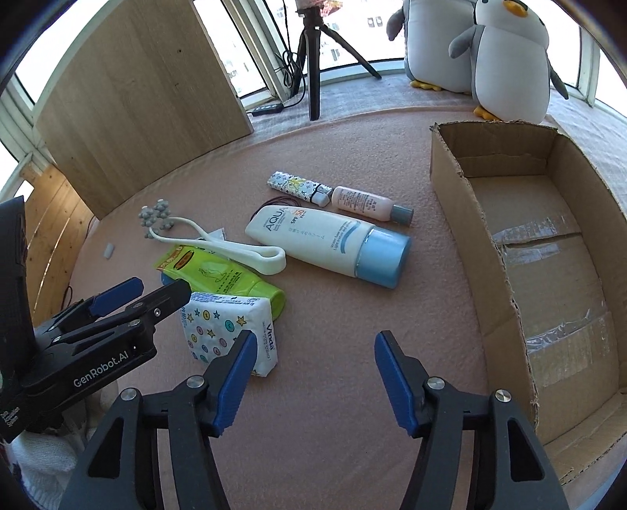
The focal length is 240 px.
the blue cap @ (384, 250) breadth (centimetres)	3.1
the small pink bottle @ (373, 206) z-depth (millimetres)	191
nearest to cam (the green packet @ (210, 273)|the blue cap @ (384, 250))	blue cap
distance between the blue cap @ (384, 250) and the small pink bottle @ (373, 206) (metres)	0.051
